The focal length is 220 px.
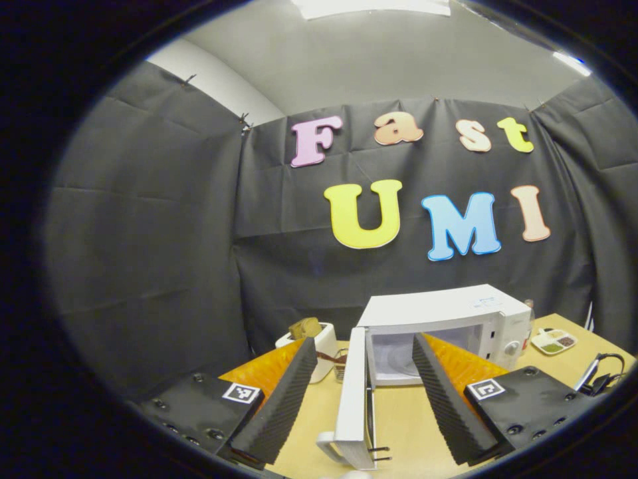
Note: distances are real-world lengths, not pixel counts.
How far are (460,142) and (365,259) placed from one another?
83.8 centimetres

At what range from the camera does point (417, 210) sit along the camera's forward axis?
840 mm

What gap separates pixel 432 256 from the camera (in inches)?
30.71

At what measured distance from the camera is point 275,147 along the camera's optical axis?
43.27 inches

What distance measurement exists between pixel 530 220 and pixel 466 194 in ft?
1.225

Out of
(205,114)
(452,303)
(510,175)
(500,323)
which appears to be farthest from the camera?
(205,114)

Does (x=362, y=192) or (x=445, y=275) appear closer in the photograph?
(x=445, y=275)

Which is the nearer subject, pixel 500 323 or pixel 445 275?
pixel 500 323

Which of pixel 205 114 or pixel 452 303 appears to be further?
pixel 205 114

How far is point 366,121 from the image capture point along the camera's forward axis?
0.990m

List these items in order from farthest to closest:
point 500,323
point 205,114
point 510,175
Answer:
point 205,114 → point 510,175 → point 500,323

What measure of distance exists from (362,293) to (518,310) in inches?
23.95

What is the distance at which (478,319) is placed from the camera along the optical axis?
34.6 centimetres

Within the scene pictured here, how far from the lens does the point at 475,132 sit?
776mm

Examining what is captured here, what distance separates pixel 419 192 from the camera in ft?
2.791

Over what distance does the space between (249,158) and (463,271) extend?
126.8 cm

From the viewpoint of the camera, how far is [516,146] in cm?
68.2

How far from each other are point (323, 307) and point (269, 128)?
119.8cm

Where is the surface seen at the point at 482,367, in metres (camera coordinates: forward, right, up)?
(0.067, 0.082, -0.079)

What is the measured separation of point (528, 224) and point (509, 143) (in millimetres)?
556

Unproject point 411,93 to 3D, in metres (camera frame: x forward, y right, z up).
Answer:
(1.678, 0.913, 1.884)

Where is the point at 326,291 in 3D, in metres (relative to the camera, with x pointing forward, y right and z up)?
(0.879, 0.027, -0.251)

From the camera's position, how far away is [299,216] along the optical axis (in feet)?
3.162
